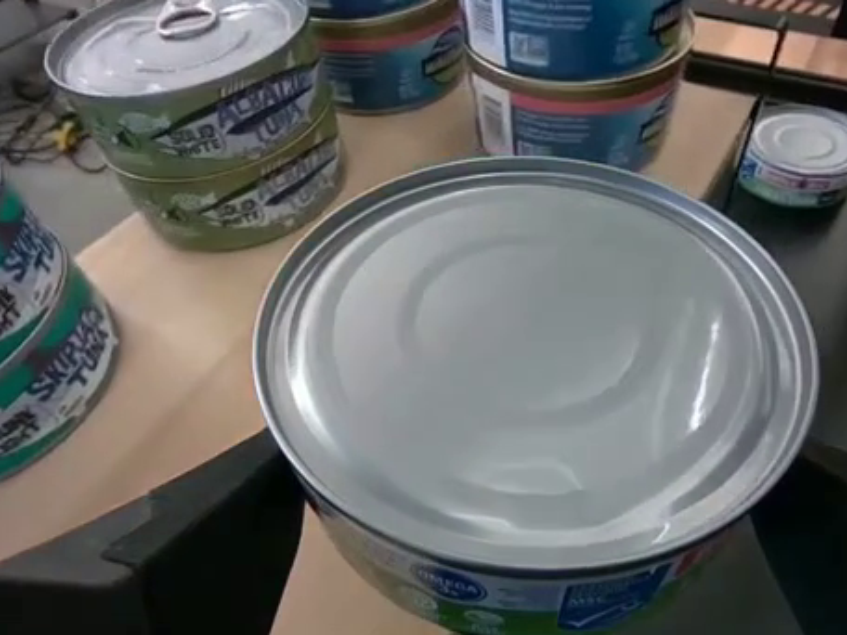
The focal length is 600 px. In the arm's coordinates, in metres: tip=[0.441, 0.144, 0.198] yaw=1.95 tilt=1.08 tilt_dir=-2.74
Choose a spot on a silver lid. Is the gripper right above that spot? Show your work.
Silver lid: pixel (535, 374)
Spot straight below the gripper: (528, 444)
Gap right in the image ≈ 0.001 m
Gap up in the image ≈ -0.004 m
Image right, in the arm's axes = (cos(yaw), sin(yaw)) = (cos(1.95), sin(1.95)) = (-0.370, 0.929)
Image up, in the arm's axes = (-sin(yaw), cos(yaw)) = (-0.929, -0.370)
Move = gap right × image right + gap up × image up = 0.001 × (-0.370, 0.929) + (-0.004) × (-0.929, -0.370) = (0.003, 0.002) m
Goal = tip + move = (0.441, 0.144) + (0.003, 0.002) = (0.444, 0.146) m
Distance to move = √(0.003² + 0.002²) = 0.004 m
Lined up (within 0.02 m)? 0.004 < 0.02, so yes
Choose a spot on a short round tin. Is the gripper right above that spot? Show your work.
Short round tin: pixel (808, 151)
Spot straight below the gripper: (528, 444)
Gap right in the image ≈ 0.216 m
Gap up in the image ≈ 0.316 m
Image right, in the arm's axes = (cos(yaw), sin(yaw)) = (cos(1.95), sin(1.95)) = (-0.370, 0.929)
Image up, in the arm's axes = (-sin(yaw), cos(yaw)) = (-0.929, -0.370)
Move = gap right × image right + gap up × image up = 0.216 × (-0.370, 0.929) + 0.316 × (-0.929, -0.370) = (-0.373, 0.084) m
Goal = tip + move = (0.441, 0.144) + (-0.373, 0.084) = (0.068, 0.228) m
Distance to move = √((-0.373)² + 0.084²) = 0.382 m
Lined up (within 0.02 m)? 0.382 ≥ 0.02, so no
